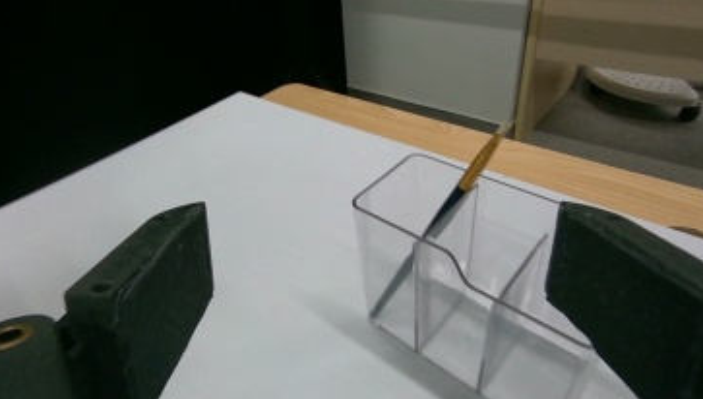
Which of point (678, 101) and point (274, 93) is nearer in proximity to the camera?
point (274, 93)

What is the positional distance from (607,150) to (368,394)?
1.512 m

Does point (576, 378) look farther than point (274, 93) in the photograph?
No

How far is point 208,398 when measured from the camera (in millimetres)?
250

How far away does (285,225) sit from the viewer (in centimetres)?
37.0

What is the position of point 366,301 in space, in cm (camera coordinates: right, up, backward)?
(1.0, -6.5, -26.9)

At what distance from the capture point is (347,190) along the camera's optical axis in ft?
1.319

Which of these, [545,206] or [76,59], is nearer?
[545,206]

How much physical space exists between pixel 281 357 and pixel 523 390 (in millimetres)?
142

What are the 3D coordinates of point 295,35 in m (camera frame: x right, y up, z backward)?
(-0.209, 0.608, -1.553)

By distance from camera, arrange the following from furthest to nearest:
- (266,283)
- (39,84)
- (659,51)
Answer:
(659,51)
(39,84)
(266,283)

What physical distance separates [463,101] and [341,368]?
143.3cm

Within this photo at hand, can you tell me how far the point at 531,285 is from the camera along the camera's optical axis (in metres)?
0.232

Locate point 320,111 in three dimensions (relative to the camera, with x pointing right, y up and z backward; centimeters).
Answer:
(-4.3, 12.2, -58.4)

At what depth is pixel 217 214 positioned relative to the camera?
0.393 m

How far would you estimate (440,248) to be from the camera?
191 mm

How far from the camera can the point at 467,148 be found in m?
0.473

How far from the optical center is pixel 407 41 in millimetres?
1543

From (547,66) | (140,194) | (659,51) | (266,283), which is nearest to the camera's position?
(266,283)

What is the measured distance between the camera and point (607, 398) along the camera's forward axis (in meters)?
0.229

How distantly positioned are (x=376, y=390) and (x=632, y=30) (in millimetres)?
1299

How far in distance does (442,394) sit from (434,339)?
3.3 centimetres

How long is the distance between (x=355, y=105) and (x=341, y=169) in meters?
0.188
